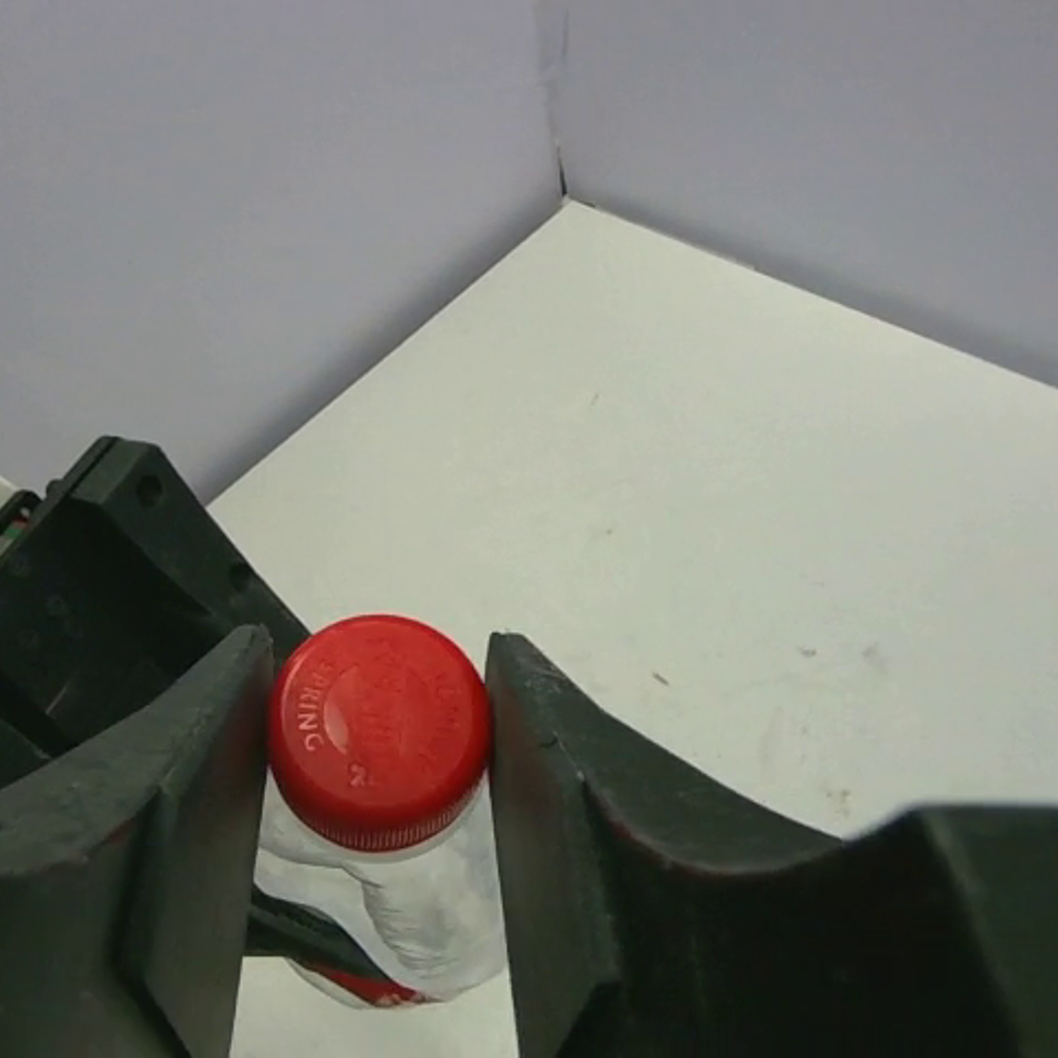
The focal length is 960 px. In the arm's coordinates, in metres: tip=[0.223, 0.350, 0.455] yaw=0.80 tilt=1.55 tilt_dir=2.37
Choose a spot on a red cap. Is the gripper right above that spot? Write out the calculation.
Red cap: at (378, 695)
Going straight down, the gripper lands: below the picture
Error right in the picture: about 0.005 m
Error up in the picture: about -0.018 m (measured parallel to the ground, though from here the point appears above the landing spot)
Picture right, in the arm's axes = (cos(yaw), sin(yaw)) = (cos(0.80), sin(0.80)) = (0.697, 0.717)
Picture up, in the arm's axes = (-sin(yaw), cos(yaw)) = (-0.717, 0.697)
Move = error right * picture right + error up * picture up = 0.005 * (0.697, 0.717) + (-0.018) * (-0.717, 0.697) = (0.016, -0.009) m
New position = tip + move = (0.223, 0.350) + (0.016, -0.009) = (0.239, 0.341) m
Distance to move = sqrt(0.016^2 + (-0.009)^2) = 0.018 m
Lined up (within 0.02 m)? 0.018 < 0.02, so yes
